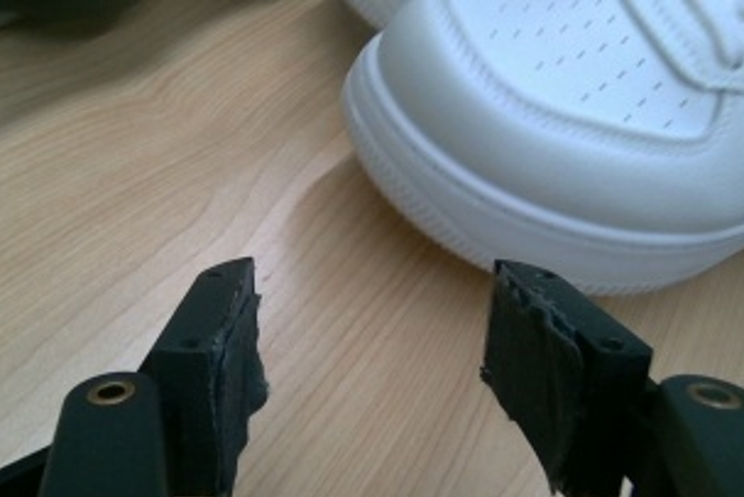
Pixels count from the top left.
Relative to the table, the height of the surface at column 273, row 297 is 0.000 m.
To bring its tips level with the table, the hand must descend 0.063 m.
